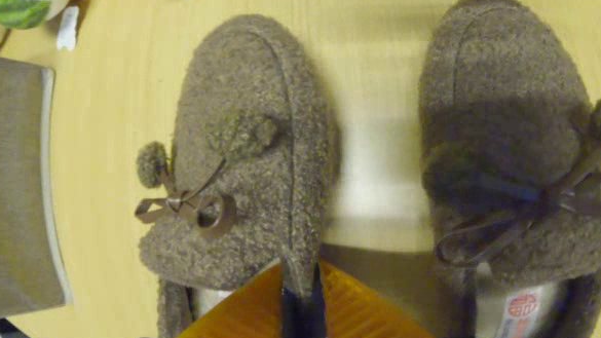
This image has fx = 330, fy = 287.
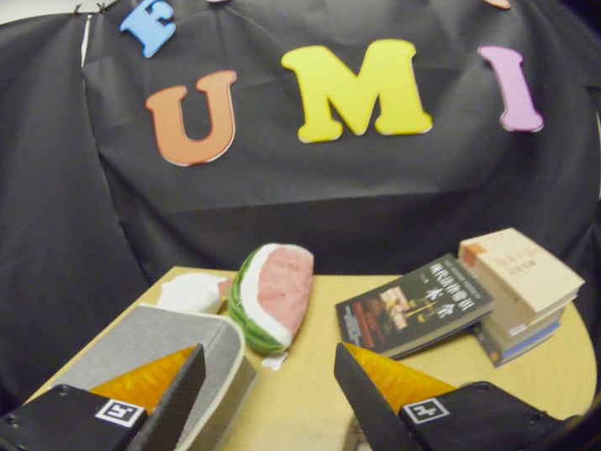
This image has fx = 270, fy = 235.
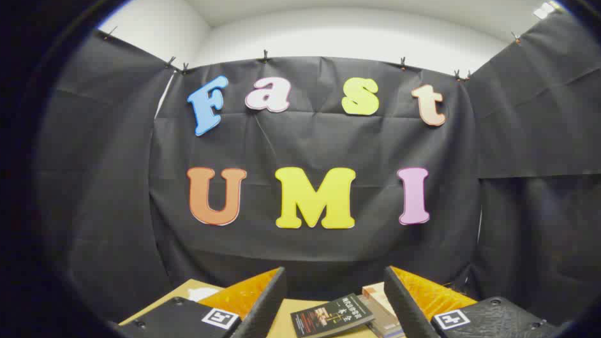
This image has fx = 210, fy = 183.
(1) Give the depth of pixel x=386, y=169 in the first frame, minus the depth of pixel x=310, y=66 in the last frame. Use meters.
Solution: -0.895 m
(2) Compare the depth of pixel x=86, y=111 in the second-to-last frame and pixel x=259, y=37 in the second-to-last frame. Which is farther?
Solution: pixel x=86, y=111 in the second-to-last frame
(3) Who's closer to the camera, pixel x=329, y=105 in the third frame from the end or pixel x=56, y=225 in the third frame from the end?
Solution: pixel x=329, y=105 in the third frame from the end
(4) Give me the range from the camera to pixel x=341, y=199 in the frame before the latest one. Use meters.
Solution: 0.706 m
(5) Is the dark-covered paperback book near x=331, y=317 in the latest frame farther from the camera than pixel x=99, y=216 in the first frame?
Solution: yes
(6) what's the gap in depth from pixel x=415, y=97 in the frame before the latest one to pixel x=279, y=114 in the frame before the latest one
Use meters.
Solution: 0.091 m
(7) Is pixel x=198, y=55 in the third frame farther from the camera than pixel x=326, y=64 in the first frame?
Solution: yes
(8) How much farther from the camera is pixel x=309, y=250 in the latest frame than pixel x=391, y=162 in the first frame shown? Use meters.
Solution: 0.673 m
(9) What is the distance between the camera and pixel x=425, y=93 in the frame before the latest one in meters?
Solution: 0.563 m
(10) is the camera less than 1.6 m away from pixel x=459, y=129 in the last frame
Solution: yes
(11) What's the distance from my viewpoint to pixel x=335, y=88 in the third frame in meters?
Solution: 1.018 m
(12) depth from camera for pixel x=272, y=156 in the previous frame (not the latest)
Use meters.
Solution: 0.707 m
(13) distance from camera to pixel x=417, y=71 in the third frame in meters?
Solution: 0.988 m
